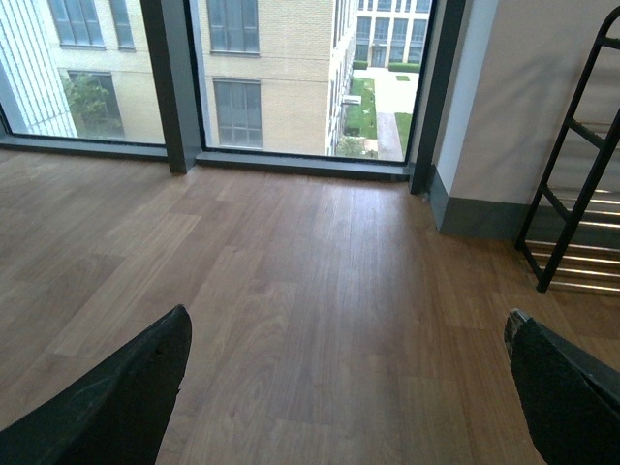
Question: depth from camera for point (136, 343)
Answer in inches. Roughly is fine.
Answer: ~3 in

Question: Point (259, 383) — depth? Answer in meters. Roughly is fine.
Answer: ~0.68 m

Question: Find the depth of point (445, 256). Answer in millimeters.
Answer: ~1021 mm

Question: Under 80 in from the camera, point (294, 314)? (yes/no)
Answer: yes

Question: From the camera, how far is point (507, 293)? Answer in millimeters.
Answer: ~889 mm

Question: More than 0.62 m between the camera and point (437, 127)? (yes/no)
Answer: yes

